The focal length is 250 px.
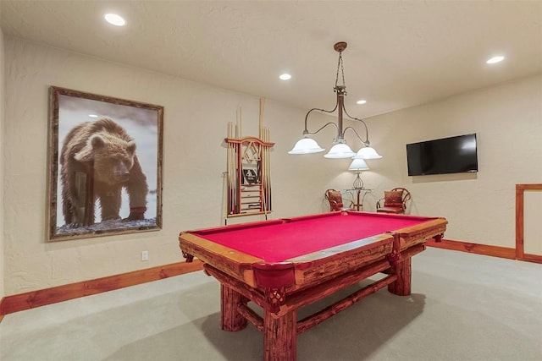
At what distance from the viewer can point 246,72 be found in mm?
3213

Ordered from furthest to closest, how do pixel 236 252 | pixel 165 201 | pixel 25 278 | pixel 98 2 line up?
pixel 165 201 > pixel 25 278 > pixel 98 2 > pixel 236 252

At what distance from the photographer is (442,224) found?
7.86ft

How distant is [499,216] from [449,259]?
1.06 meters

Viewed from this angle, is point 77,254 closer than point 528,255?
Yes

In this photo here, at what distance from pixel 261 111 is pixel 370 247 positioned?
3164 millimetres

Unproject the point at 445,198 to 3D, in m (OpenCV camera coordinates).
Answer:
(3.08, 0.31, 4.37)

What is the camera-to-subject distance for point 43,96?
2.49 m

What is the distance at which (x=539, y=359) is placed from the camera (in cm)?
158

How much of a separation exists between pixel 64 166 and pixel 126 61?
4.49ft

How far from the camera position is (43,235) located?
2.48 m

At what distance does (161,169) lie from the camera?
318 cm

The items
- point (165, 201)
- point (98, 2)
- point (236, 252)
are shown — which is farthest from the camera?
point (165, 201)

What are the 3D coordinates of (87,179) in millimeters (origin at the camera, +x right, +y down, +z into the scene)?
(-1995, -9, 2689)

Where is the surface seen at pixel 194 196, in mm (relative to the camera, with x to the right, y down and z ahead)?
(-1073, 225, 3461)

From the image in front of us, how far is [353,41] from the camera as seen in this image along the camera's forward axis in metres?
2.52

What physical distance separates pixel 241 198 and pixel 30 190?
95.2 inches

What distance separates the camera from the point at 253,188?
4059 millimetres

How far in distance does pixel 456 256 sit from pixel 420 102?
2.74m

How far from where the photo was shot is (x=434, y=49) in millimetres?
2711

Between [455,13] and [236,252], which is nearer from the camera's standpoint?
[236,252]

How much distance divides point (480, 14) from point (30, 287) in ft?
15.9

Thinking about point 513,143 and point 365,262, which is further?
point 513,143
